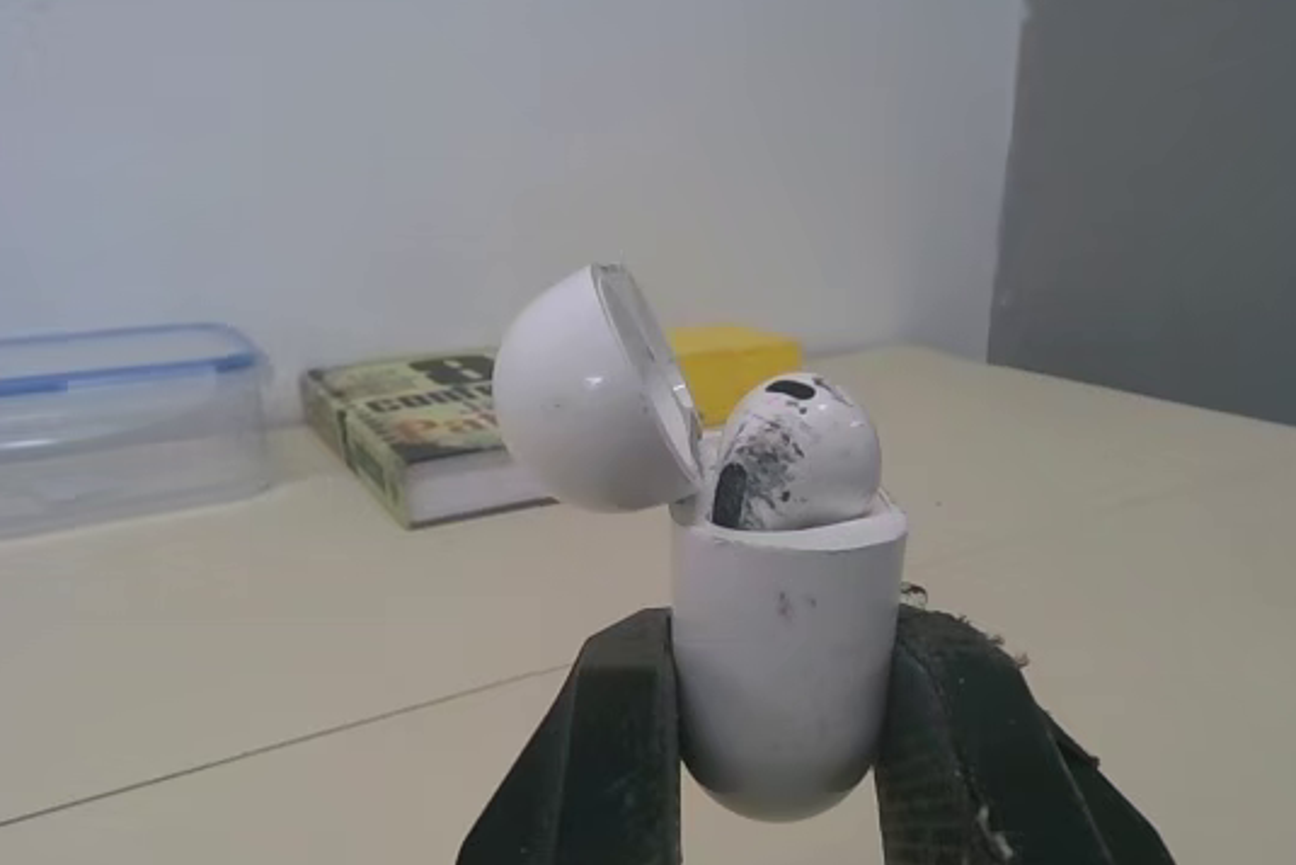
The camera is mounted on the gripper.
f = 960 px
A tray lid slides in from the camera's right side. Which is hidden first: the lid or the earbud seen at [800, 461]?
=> The earbud.
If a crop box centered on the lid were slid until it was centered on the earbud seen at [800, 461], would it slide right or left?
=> Right.
